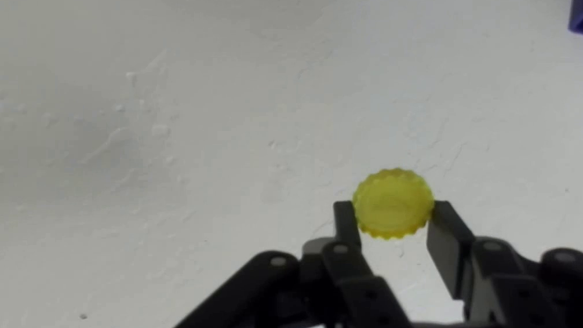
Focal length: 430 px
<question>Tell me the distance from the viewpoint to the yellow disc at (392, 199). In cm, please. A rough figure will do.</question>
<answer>The distance from the camera to the yellow disc at (392, 199) is 17cm.</answer>
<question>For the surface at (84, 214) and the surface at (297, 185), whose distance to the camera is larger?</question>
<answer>For the surface at (84, 214) versus the surface at (297, 185), the deeper object is the surface at (297, 185).</answer>
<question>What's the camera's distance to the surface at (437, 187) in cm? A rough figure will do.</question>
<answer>Measured from the camera, the surface at (437, 187) is 32cm away.</answer>
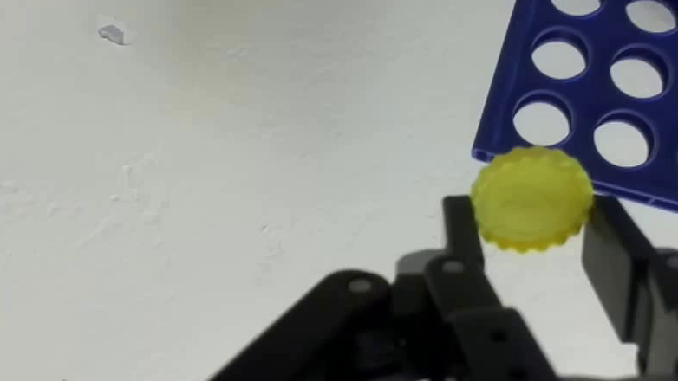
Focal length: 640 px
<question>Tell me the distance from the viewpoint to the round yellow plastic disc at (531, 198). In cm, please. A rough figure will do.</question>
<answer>The distance from the camera to the round yellow plastic disc at (531, 198) is 15cm.</answer>
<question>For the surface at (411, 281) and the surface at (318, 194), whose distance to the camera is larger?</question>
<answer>For the surface at (411, 281) versus the surface at (318, 194), the deeper object is the surface at (318, 194).</answer>
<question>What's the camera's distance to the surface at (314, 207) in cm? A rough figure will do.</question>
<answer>Measured from the camera, the surface at (314, 207) is 39cm away.</answer>
